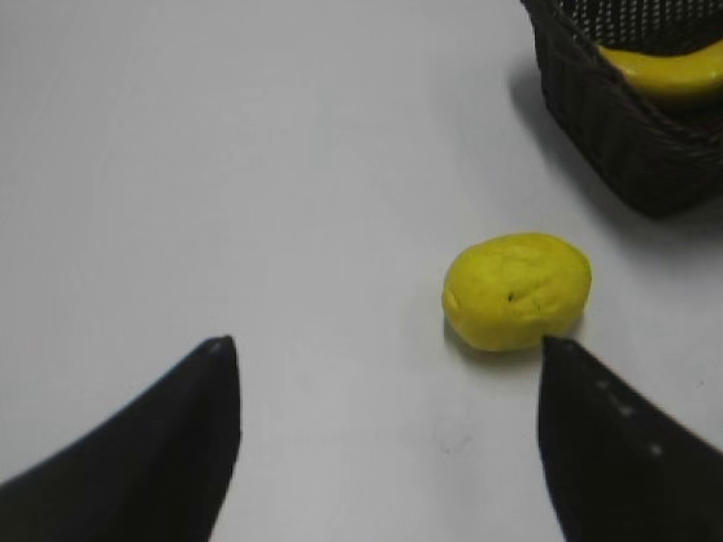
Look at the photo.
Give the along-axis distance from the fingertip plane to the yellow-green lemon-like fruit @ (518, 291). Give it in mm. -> 190 mm
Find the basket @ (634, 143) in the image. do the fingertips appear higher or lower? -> lower
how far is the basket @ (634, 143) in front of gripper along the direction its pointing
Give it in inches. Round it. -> 10 in
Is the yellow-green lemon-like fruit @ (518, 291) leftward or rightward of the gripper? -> right
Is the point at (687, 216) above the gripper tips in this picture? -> yes
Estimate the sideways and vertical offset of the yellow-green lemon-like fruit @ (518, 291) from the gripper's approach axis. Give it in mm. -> 68 mm right / 77 mm down
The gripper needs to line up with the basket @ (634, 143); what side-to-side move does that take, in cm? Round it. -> 14 cm right
